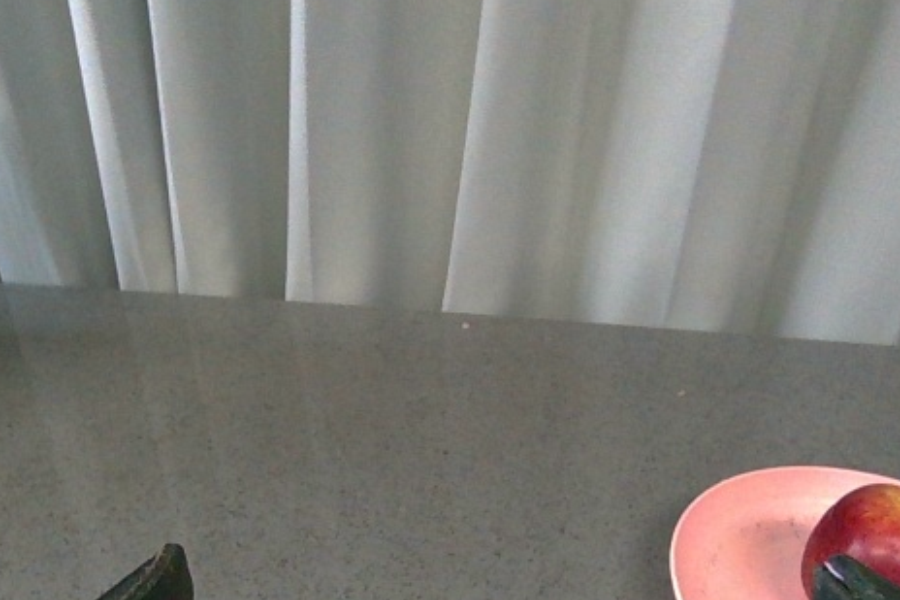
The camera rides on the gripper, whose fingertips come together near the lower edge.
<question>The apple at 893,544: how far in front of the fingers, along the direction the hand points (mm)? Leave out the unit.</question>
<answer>209</answer>
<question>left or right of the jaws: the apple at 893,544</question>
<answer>right</answer>
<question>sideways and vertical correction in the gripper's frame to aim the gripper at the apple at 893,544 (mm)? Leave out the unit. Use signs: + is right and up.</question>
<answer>(216, -168)</answer>
